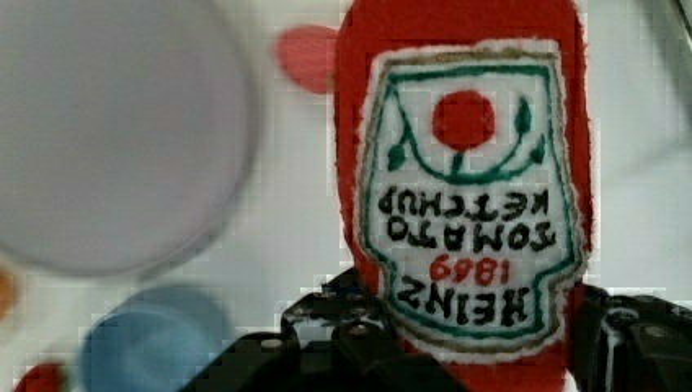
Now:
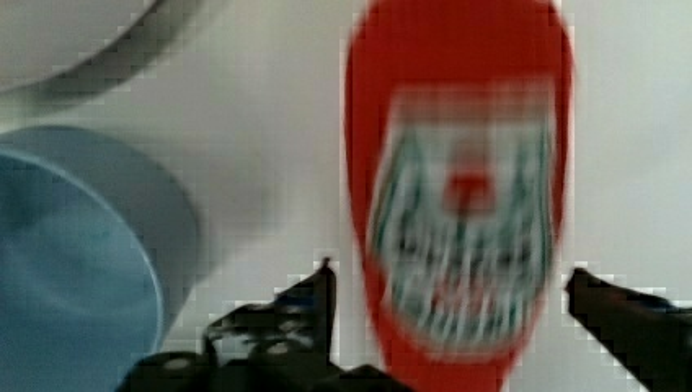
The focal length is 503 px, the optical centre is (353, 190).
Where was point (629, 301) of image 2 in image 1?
on the gripper
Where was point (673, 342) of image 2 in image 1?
on the gripper
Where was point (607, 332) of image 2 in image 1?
on the gripper
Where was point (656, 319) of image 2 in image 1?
on the gripper
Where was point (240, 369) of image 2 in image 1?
on the gripper
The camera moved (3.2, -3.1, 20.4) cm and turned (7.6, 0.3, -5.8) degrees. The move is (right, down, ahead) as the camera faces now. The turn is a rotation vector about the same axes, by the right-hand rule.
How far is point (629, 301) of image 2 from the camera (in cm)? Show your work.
In image 1: it moves with the camera, so can't triangulate
Estimated depth ~ 13.7 cm
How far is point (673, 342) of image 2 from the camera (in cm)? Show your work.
In image 1: it moves with the camera, so can't triangulate
Estimated depth ~ 11.6 cm
